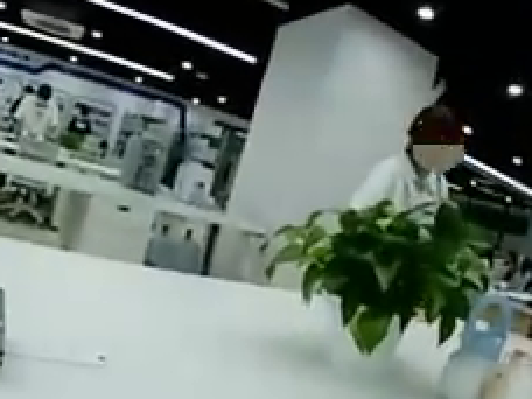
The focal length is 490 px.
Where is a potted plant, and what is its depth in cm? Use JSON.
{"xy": [390, 264], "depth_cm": 73.0}
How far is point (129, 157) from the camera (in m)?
3.462
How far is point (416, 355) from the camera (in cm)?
101.1
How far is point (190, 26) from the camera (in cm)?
495.4
